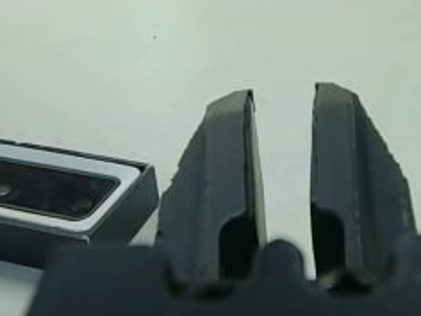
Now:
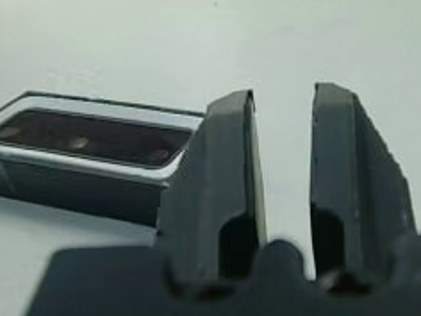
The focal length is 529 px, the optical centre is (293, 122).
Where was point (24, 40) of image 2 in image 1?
out of view
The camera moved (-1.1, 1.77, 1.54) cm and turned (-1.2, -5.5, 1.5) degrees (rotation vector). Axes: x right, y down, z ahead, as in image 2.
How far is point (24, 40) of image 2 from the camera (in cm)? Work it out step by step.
Same point in image 1: out of view, so can't triangulate
Depth by eye ≈ 36.7 cm
